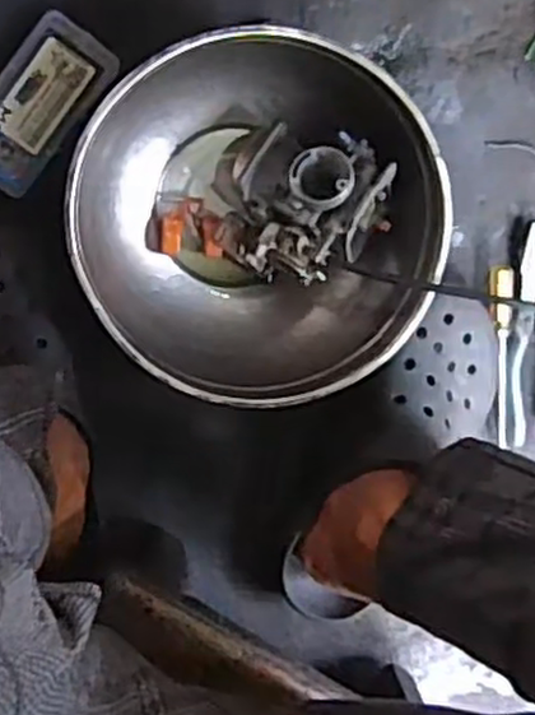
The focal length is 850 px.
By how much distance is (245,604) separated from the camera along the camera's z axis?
737mm

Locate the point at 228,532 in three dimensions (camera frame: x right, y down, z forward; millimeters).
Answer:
(-35, 136, 705)

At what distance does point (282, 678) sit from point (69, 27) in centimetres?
48.1

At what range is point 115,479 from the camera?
0.650m

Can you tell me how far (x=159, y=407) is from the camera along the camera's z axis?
66.0 centimetres

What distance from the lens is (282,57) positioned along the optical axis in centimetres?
59.3

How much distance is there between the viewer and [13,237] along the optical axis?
0.578 metres

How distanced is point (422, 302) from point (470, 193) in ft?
0.452

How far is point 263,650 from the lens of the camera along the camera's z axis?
24.66 inches

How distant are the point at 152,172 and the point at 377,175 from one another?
16.6 cm

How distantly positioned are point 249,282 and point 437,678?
375mm

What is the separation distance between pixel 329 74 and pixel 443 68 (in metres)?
0.114

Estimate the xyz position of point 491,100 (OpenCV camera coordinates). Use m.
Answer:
(0.171, -0.204, 0.676)

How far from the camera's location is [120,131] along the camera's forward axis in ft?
1.899

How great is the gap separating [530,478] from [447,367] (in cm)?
13.6

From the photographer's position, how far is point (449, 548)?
56.2cm

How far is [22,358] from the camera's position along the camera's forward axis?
0.565 metres

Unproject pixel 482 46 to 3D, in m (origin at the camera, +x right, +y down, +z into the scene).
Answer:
(0.163, -0.243, 0.663)
